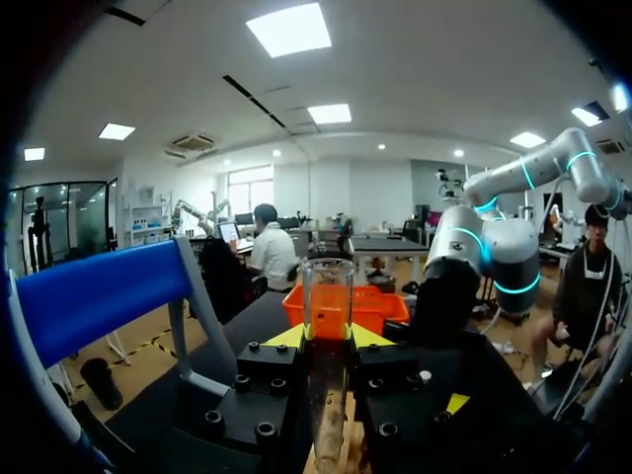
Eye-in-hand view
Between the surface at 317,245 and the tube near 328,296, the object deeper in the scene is the surface at 317,245.
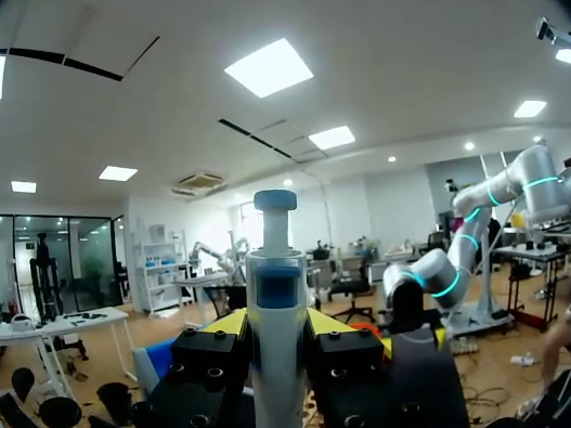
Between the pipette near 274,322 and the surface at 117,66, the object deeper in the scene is the surface at 117,66.
